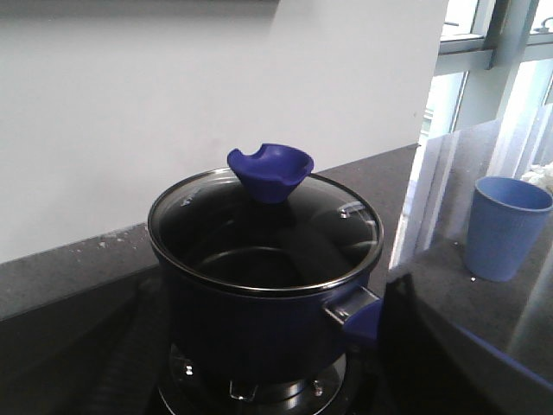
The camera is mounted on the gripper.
How far left/right, up/down and in/out from the fingertips is the pot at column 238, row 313 (centimetres)? Return JSON. Count left and up and forward as positive.
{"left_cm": 2.1, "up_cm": -8.4, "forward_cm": 11.3}
